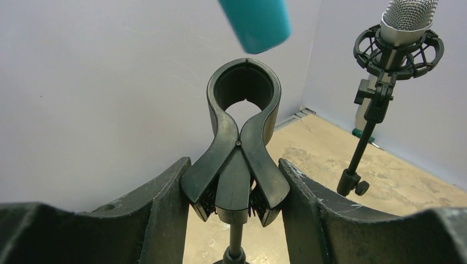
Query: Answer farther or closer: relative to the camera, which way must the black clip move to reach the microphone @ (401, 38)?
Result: Farther.
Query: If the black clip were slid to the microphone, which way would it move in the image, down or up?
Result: Up.
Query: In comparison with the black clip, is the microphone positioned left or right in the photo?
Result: Right.
